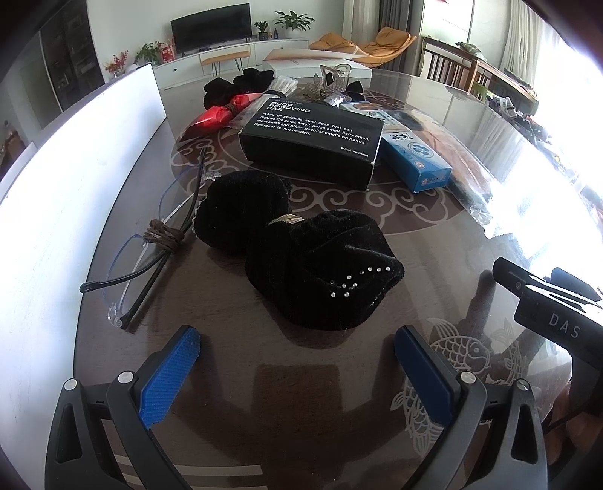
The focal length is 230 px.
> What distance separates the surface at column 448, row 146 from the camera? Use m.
Around 0.192 m.
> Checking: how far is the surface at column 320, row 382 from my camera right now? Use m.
Around 0.102 m.
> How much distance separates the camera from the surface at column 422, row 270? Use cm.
Around 13.2 cm.
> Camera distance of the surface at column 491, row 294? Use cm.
Around 12.1 cm.
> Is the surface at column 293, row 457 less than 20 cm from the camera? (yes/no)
Yes.
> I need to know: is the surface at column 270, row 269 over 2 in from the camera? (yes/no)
Yes.
